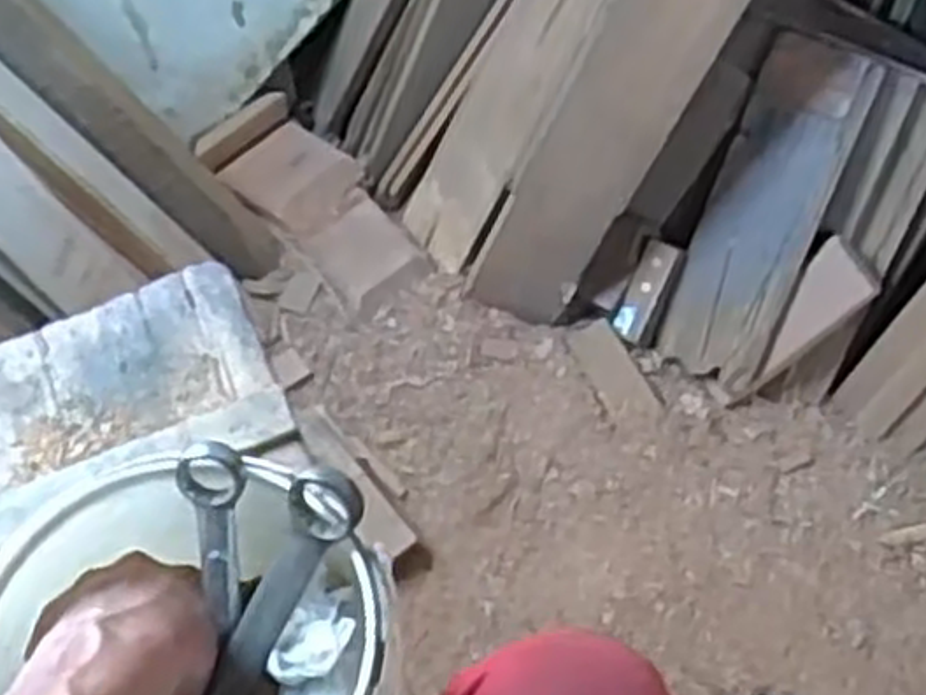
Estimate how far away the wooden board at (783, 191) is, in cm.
139.1
